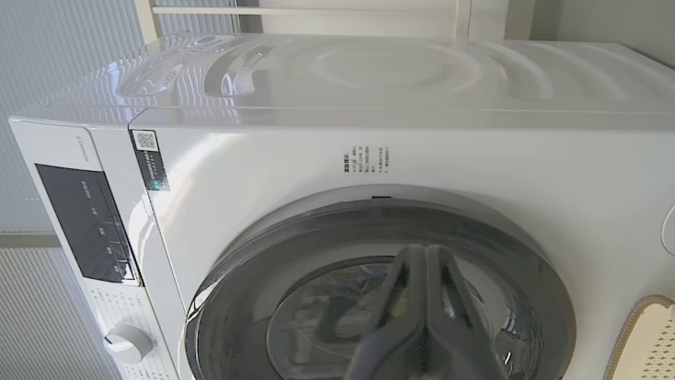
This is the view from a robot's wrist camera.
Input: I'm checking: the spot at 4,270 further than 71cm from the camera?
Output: yes
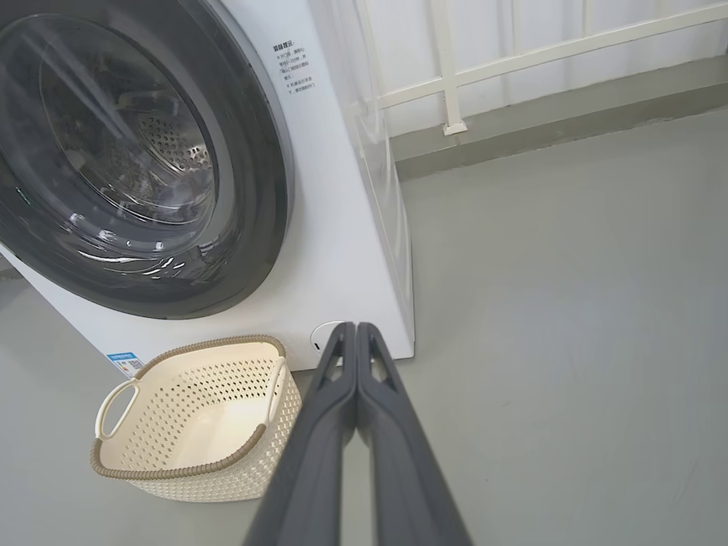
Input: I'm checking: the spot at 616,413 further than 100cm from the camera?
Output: no
